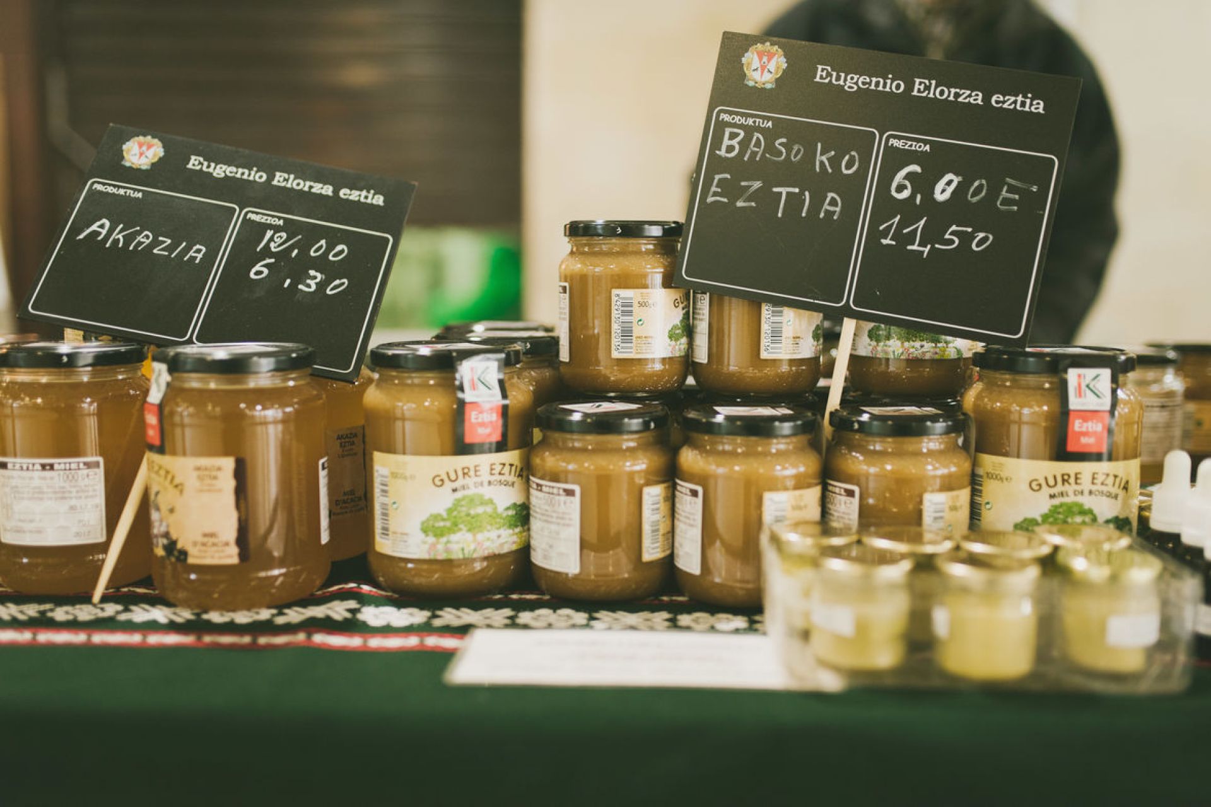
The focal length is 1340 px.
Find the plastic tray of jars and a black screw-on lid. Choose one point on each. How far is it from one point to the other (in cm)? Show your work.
Plastic tray of jars: at (977, 610), depth: about 62.3 cm
Black screw-on lid: at (1045, 357), depth: about 72.8 cm
Difference across the image: about 13.8 cm
Depth difference = 72.8 - 62.3 = 10.5 cm
Straight-line distance = sqrt(difference across the image^2 + depth difference^2) = sqrt(13.8^2 + 10.5^2) = 17.3 cm
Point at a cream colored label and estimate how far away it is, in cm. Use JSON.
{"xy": [1053, 493], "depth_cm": 72.5}
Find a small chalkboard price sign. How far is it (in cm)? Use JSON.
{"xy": [877, 185], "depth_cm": 78.9}
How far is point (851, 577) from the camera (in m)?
0.624
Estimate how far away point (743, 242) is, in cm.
78.9
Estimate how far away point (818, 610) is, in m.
0.634
